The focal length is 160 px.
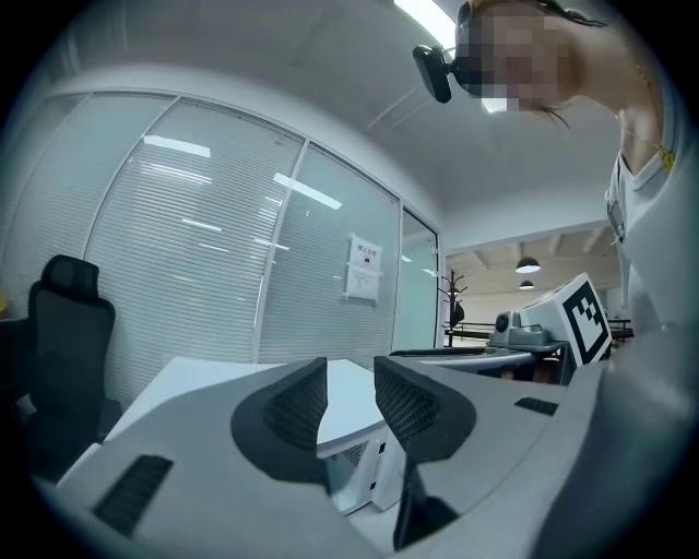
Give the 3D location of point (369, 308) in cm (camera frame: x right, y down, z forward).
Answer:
(14.5, 23.6, 122.5)

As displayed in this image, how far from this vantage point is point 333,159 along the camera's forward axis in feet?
3.76

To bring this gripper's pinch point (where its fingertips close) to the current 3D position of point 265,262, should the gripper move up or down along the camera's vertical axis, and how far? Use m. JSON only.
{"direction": "up", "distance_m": 0.132}

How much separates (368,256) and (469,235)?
163.1 centimetres

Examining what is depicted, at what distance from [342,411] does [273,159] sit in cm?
125.9

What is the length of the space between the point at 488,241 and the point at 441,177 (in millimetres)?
1416

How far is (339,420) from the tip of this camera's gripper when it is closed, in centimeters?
15.8

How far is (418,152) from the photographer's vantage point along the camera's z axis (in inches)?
77.20

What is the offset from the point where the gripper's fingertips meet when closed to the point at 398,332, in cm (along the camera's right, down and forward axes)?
(42.4, 45.0, 131.3)

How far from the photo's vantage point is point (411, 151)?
1.88 metres

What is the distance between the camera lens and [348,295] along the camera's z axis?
3.668 feet

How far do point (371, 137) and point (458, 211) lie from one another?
5.164 ft

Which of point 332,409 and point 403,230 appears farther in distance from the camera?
point 403,230

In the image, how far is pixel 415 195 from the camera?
1797 millimetres

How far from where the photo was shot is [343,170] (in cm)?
119.3

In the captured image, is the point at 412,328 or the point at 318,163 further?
the point at 412,328

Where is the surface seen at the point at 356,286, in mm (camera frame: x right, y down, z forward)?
(43, 67, 1164)

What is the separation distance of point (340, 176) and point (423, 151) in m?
1.73

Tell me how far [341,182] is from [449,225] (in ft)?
5.90

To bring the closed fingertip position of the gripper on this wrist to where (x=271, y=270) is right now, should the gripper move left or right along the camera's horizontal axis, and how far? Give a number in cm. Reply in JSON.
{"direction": "left", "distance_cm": 43.6}

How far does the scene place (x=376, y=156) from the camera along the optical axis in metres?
1.45

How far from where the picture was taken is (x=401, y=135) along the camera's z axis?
172.3cm

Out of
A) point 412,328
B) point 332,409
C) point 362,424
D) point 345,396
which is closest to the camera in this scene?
point 362,424

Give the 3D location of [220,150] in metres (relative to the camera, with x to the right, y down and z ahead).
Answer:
(-0.764, -0.747, 0.664)

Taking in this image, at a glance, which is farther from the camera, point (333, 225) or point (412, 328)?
point (412, 328)

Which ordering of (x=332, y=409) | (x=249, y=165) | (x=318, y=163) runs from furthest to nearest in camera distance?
(x=318, y=163) → (x=249, y=165) → (x=332, y=409)

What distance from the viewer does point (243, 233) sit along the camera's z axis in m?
0.76
